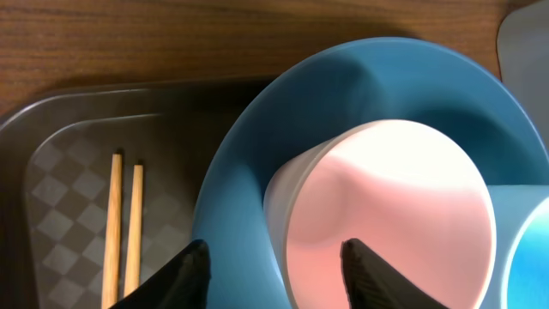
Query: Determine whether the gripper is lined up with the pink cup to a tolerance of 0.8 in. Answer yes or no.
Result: no
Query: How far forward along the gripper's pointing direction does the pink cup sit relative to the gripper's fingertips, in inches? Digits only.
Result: 2
